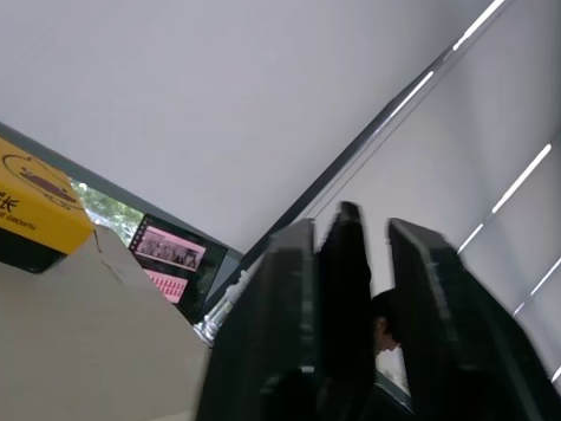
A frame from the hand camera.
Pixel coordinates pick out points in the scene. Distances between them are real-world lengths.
**Question:** Tell me the distance between the spot at (x=326, y=114) and the spot at (x=106, y=276).
**Answer:** 29.5in

**Question:** Guess how far the spot at (x=337, y=95) is from the lens.
**Answer:** 47.1in

**Question:** depth from camera for the spot at (x=106, y=276)
**Answer:** 25.5in

**Question:** What's the distance to the spot at (x=399, y=120) from the camera position?
**Answer:** 52.3in

